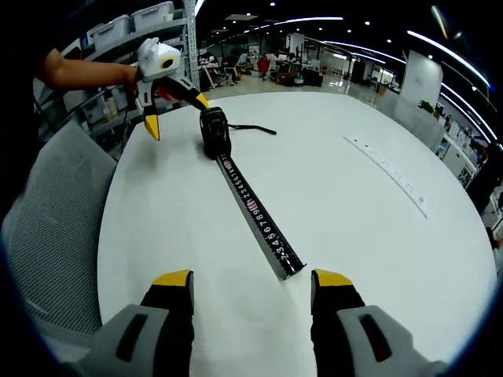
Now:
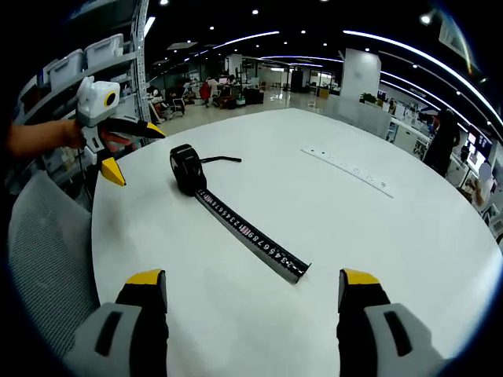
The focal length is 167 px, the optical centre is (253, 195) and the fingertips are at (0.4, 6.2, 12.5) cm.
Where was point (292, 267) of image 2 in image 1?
[286, 261]
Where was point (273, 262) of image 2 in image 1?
[267, 249]
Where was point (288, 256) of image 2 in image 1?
[285, 247]
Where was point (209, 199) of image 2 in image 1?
[228, 166]
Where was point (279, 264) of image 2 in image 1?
[273, 253]
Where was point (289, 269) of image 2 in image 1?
[281, 262]
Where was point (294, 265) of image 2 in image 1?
[288, 260]
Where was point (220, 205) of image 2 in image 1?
[236, 174]
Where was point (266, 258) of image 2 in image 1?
[262, 242]
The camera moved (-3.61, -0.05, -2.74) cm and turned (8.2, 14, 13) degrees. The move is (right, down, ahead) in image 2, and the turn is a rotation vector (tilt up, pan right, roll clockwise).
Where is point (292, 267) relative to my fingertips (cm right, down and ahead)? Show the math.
In image 1: (286, 261)
Lens distortion: small
Corrected for the turn = (286, 261) rotated by (-8.2, -14, -13) degrees = (263, 283)
Parallax in x = 263 - 292 = -29 px
Pixels from centre = 263 - 253 = 10 px
Depth = (focal length * move right - pixels from centre * move ahead) / parallax = (167 * (-3.61) - 10 * (-2.74)) / (-29) = (-602.87 - (-27.4)) / (-29) = -575.47 / (-29) = 19.8 cm
Right of the camera ~ 5.1 cm
Down from the camera ~ 9.4 cm
From the fingertips = (right, down, depth) - fingertips = (5.1, 9.4, 19.8) - (0.4, 6.2, 12.5) = (4.7, 3.2, 7.3) cm
If I closed now, would that point be between the fingertips? no
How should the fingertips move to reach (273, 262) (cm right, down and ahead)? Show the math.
In image 1: (267, 249)
Lens distortion: small
Corrected for the turn = (267, 249) rotated by (-8.2, -14, -13) degrees = (241, 277)
Parallax in x = 241 - 273 = -32 px
Pixels from centre = 241 - 253 = -12 px
Depth = (focal length * move right - pixels from centre * move ahead) / parallax = (167 * (-3.61) - (-12) * (-2.74)) / (-32) = (-602.87 - 32.88) / (-32) = -635.75 / (-32) = 19.9 cm
Right of the camera ~ 2.5 cm
Down from the camera ~ 8.5 cm
From the fingertips = (right, down, depth) - fingertips = (2.5, 8.5, 19.9) - (0.4, 6.2, 12.5) = (2.1, 2.3, 7.4) cm
If I closed now, would that point be between the fingertips? no
